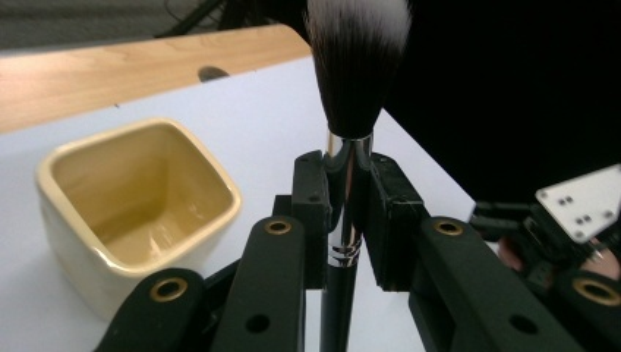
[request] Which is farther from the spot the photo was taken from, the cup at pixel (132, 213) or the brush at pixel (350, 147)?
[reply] The cup.
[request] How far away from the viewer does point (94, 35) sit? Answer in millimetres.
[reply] 1294 millimetres.
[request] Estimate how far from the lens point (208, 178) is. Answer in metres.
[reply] 0.205 metres.
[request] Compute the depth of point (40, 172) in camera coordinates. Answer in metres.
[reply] 0.148 metres.
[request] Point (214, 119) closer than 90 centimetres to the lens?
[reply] Yes.
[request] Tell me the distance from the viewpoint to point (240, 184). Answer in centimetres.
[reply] 34.2 centimetres.
